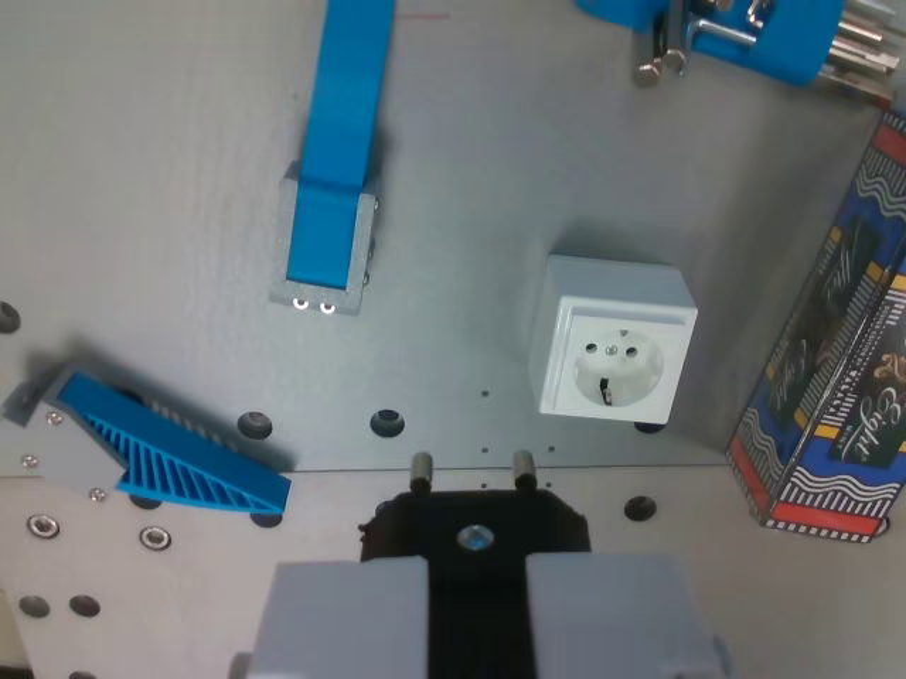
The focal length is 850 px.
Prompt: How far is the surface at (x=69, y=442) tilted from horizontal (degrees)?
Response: 3

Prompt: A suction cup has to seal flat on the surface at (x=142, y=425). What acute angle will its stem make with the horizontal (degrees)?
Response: 0

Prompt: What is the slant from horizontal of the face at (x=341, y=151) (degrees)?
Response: 21

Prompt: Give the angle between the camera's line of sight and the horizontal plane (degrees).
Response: 61

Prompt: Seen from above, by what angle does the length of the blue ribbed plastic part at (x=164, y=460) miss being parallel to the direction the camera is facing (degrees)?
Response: 53

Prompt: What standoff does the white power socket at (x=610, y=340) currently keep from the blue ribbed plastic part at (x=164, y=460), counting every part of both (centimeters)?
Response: 14.3

